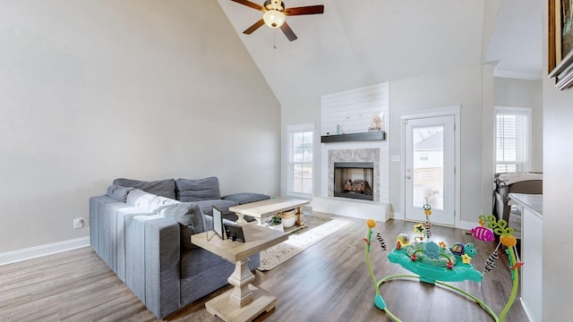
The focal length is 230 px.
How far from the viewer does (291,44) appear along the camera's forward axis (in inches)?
193

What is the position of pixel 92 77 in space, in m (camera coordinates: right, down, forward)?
(-2.77, -1.19, 3.28)

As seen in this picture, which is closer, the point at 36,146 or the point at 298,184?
the point at 36,146

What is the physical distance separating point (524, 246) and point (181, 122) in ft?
15.8

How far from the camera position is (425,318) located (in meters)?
1.74

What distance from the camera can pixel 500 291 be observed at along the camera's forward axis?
2.10 m

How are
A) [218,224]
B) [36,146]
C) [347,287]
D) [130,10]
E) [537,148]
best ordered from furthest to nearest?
[537,148], [130,10], [36,146], [347,287], [218,224]

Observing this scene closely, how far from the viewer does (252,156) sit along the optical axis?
5.65m

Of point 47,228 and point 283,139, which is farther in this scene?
point 283,139

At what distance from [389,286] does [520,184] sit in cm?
226

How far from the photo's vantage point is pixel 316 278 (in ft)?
7.64

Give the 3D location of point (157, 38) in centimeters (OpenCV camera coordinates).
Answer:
(-222, -210, 395)

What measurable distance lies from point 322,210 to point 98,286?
13.1 feet

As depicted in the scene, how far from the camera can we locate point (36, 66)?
9.43 ft

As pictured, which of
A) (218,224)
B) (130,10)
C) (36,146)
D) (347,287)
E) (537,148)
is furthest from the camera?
(537,148)

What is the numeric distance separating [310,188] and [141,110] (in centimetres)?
413

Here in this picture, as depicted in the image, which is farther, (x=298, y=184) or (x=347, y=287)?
(x=298, y=184)

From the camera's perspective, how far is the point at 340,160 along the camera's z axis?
5461 mm

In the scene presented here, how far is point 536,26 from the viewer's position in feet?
9.03

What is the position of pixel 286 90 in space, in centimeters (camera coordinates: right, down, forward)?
(-1, -186, 609)

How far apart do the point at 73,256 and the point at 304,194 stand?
14.9ft

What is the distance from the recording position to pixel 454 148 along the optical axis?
13.4 ft

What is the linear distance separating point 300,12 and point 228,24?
255 cm
